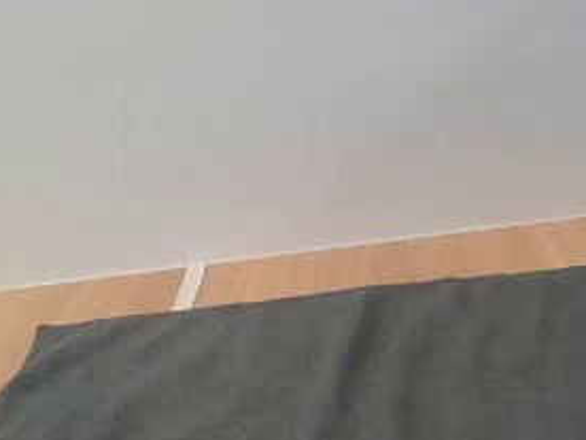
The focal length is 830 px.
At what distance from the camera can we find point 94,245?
51.7 centimetres

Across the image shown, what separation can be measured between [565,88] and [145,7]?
0.226m

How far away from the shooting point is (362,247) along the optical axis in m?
0.493

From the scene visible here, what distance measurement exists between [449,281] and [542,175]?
0.091m

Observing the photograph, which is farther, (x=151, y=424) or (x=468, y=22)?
(x=468, y=22)

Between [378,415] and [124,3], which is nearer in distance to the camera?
[378,415]

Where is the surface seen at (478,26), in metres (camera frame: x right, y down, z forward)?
(0.098, -0.101, 0.431)

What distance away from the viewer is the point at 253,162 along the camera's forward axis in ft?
1.576

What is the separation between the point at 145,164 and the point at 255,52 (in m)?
0.095

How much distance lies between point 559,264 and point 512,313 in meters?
0.060

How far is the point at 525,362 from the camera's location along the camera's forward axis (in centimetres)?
35.3

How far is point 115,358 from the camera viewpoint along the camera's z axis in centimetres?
43.0

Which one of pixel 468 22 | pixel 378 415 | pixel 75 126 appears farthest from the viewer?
pixel 75 126

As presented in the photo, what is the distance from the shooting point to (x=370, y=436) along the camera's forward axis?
0.331 meters

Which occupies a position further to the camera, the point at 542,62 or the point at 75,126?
the point at 75,126

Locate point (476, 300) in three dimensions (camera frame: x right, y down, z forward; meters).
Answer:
(0.093, 0.041, 0.408)

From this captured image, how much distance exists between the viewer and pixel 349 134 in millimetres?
466

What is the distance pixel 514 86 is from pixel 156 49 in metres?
0.193

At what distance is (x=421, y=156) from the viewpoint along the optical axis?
0.468 meters

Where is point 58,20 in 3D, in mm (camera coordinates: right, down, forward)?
(-121, -104, 455)

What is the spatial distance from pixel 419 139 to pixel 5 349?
257 mm

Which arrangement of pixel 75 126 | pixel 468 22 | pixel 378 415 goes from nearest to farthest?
pixel 378 415, pixel 468 22, pixel 75 126

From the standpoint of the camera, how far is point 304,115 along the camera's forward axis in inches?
18.29
